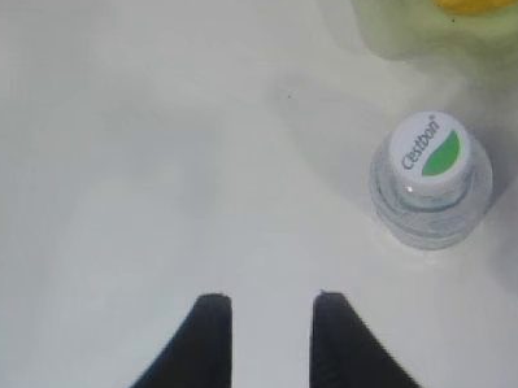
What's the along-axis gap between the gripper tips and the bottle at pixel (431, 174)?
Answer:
13.4 cm
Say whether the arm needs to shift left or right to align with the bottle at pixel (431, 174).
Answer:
right
